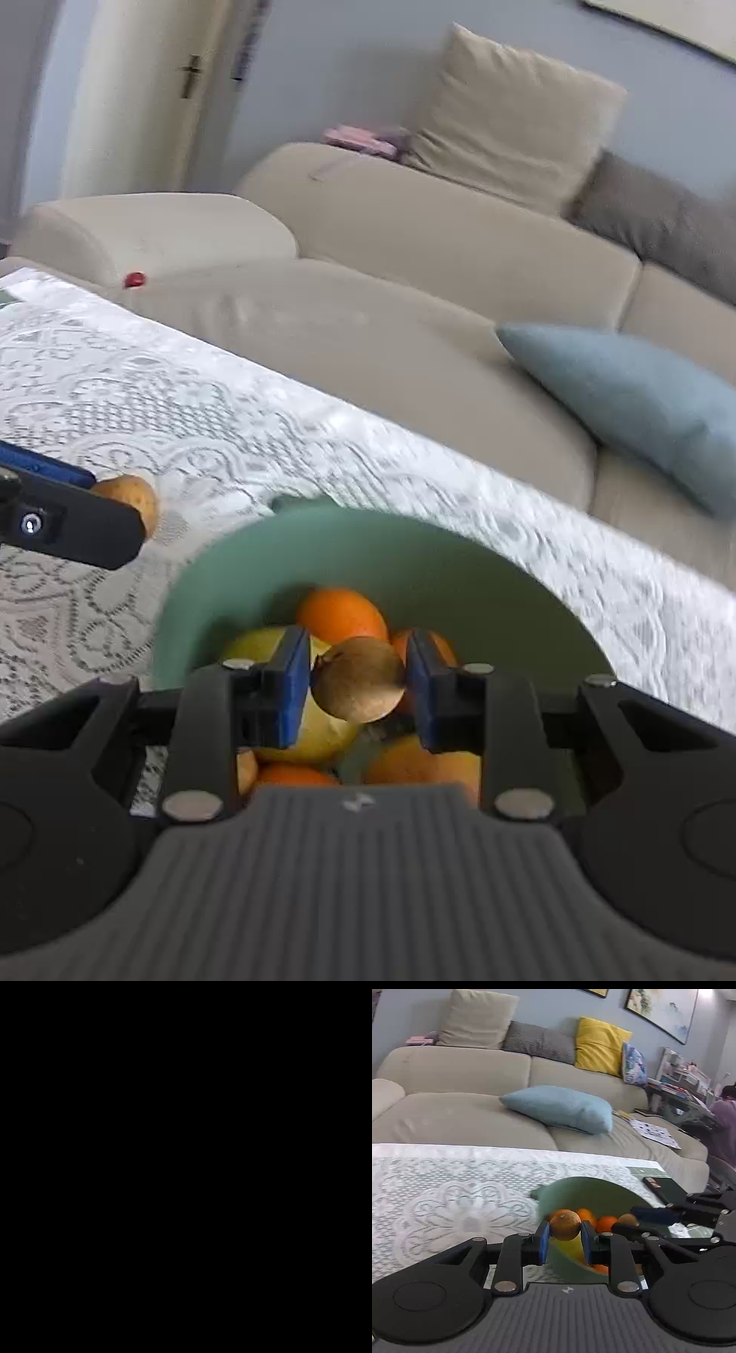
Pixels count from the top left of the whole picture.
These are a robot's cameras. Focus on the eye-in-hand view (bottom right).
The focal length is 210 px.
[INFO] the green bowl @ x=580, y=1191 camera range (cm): 34.2
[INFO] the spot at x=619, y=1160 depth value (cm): 66.9
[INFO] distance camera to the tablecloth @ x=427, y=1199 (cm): 32.0
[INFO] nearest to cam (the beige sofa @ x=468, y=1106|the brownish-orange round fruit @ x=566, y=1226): brownish-orange round fruit
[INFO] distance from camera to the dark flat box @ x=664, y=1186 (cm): 55.1
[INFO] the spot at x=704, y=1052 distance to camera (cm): 155.9
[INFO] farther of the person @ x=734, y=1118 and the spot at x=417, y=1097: person @ x=734, y=1118
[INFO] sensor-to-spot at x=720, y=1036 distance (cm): 146.6
